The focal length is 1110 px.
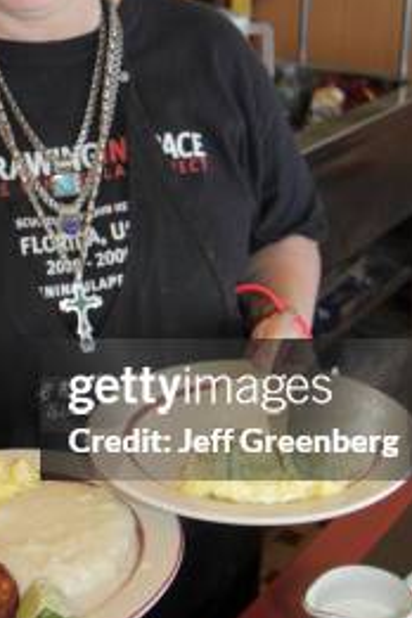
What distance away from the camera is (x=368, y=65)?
4.66 metres

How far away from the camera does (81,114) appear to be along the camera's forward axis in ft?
4.42

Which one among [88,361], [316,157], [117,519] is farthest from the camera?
[316,157]

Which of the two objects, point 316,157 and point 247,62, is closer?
point 247,62

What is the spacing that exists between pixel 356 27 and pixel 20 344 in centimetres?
362

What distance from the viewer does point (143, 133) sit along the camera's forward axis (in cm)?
137

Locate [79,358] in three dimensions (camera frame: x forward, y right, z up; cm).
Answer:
(132, -15, -6)

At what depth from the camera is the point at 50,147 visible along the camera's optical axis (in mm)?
1327

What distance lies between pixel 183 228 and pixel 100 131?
160 millimetres

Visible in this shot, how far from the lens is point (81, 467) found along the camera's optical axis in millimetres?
1138

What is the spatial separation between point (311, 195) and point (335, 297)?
1.79 meters

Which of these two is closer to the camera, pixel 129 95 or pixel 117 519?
pixel 117 519

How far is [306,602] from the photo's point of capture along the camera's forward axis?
968mm

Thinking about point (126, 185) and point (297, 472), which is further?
point (126, 185)

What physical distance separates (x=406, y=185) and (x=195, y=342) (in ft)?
7.20

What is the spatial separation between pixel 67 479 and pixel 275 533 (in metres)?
1.70

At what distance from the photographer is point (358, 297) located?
3.46m

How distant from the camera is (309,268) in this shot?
5.15ft

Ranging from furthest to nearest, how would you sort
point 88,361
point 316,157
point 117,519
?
1. point 316,157
2. point 88,361
3. point 117,519

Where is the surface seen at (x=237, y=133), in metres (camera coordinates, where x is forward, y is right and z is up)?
(1.45, 0.04, 0.23)

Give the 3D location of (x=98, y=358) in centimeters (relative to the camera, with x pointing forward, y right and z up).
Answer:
(133, -13, -6)

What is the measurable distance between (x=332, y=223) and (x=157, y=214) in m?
1.69

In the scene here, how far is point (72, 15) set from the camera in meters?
1.31
